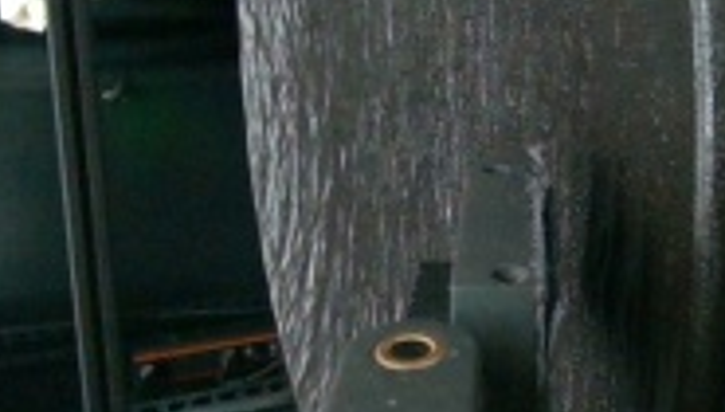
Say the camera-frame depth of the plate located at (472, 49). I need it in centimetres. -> 13.5 centimetres
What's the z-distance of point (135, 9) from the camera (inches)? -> 53.1 inches
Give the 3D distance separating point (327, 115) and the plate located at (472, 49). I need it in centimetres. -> 8.8 centimetres
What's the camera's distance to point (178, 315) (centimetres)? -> 138.6 centimetres
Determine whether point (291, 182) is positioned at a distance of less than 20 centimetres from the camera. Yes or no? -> No
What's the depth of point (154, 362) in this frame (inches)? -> 56.3 inches
